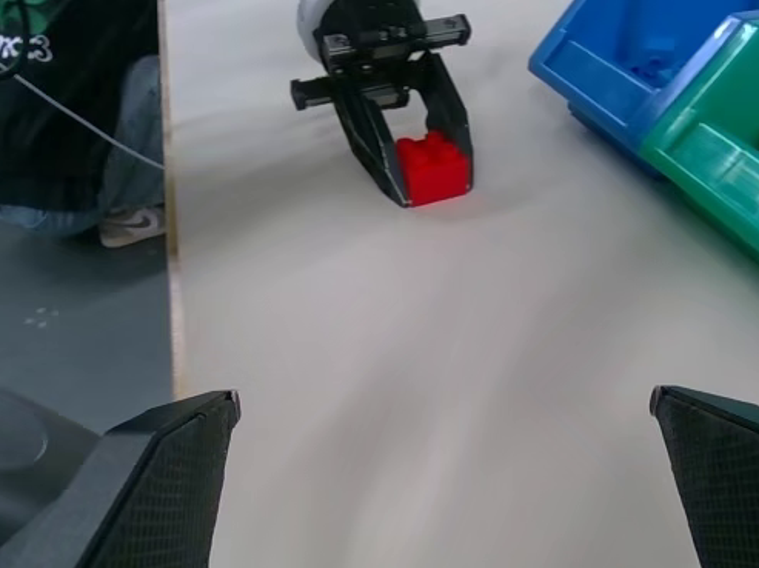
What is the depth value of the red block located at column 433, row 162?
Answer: 287 millimeters.
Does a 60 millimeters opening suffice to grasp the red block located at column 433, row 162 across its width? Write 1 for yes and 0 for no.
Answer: 1
